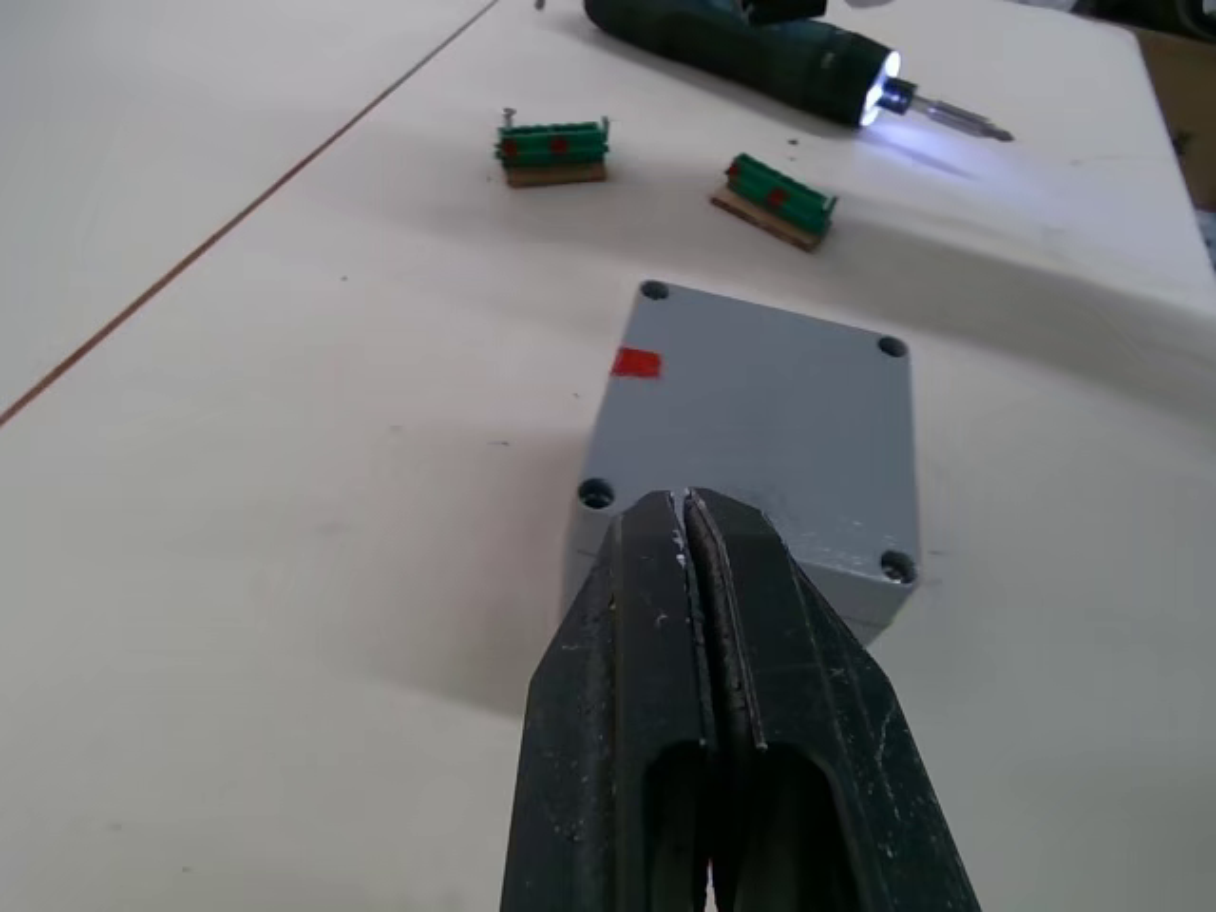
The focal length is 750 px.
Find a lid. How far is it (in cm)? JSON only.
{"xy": [770, 411], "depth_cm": 17.2}
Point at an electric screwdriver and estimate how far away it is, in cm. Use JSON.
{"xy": [741, 40], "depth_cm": 36.7}
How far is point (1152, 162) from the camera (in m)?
0.386
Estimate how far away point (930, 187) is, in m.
0.347
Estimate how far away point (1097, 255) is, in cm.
32.8
